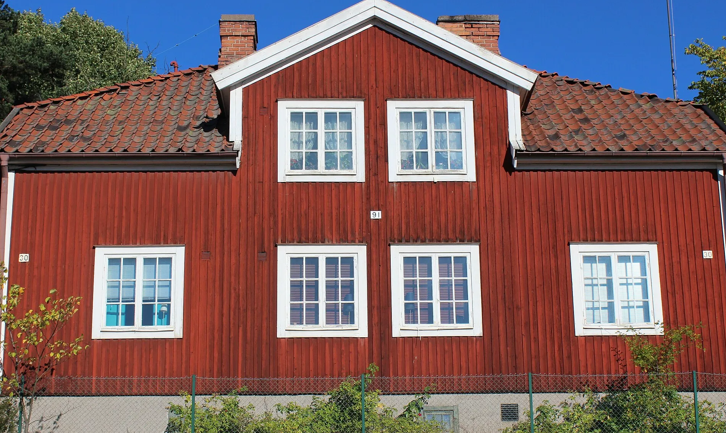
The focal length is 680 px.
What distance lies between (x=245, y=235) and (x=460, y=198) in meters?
3.98

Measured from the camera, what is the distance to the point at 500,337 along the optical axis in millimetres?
12207

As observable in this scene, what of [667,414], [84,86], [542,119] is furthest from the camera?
[84,86]

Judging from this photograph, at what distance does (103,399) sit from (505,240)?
764cm

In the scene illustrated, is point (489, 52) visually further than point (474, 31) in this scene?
No

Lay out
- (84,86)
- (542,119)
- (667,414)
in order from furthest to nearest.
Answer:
(84,86) → (542,119) → (667,414)

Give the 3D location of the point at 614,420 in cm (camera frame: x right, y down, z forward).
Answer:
(413, 335, 1126)

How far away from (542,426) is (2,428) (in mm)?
8647

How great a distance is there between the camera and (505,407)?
39.4 feet

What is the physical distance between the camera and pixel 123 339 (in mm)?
11970

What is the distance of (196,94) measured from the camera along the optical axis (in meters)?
14.8

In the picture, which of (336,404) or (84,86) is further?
(84,86)

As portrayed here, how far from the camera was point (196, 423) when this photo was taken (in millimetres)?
10937

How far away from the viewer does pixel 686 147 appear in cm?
1265

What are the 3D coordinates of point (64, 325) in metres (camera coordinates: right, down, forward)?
(-5.24, 1.91, 12.02)

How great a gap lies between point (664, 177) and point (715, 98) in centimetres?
1019

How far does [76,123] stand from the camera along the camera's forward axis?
43.9 ft

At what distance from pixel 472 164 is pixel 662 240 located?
12.3 feet

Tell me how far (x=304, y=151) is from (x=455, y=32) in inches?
205

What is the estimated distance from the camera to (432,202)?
12.6 meters

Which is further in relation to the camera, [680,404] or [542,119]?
[542,119]

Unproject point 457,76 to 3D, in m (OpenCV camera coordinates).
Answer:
(1.80, -2.67, 13.05)

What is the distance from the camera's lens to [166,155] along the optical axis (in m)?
12.2
